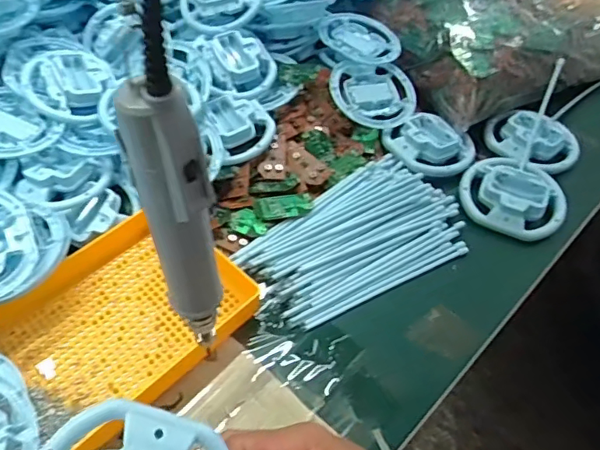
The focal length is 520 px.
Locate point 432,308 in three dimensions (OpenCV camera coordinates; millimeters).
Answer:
(122, 78, 500)

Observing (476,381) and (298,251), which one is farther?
(476,381)

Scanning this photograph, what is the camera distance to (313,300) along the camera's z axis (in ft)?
1.574

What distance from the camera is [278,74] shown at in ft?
1.968

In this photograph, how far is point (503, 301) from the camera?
0.522m

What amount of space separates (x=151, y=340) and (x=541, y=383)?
0.907 m

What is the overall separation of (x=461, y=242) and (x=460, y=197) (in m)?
0.062

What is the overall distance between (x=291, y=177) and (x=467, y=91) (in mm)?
219

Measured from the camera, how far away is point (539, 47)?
0.577 m

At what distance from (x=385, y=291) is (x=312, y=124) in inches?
8.57

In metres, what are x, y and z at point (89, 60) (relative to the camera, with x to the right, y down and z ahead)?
(-0.228, -0.178, 0.531)

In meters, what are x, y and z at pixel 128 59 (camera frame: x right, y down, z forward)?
(-0.197, -0.191, 0.571)

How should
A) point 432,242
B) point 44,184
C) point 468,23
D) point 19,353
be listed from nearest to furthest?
point 19,353 → point 44,184 → point 432,242 → point 468,23

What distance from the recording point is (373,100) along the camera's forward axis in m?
0.613

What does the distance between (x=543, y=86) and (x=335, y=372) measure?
0.394 m

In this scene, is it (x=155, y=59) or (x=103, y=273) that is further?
(x=103, y=273)

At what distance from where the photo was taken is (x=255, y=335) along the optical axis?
0.469 metres

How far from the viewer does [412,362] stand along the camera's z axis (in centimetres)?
47.4

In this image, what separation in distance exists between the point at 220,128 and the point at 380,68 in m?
0.231

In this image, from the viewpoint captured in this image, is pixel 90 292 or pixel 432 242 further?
pixel 432 242

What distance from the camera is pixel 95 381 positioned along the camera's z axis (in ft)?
1.340

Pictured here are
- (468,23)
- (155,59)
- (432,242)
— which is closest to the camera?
(155,59)

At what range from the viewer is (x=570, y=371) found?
3.338 ft
